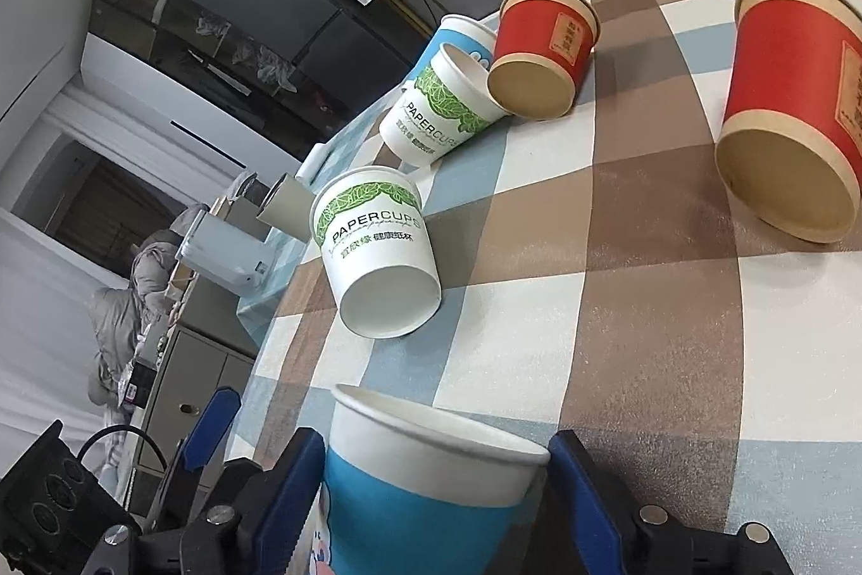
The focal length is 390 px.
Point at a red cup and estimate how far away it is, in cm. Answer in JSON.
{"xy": [548, 32], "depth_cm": 16.9}
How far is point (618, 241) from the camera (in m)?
0.146
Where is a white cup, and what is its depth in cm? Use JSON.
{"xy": [369, 229], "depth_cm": 18.6}
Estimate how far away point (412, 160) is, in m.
0.273
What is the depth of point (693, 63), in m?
0.144
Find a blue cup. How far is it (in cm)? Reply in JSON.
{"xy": [421, 489], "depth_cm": 8.8}
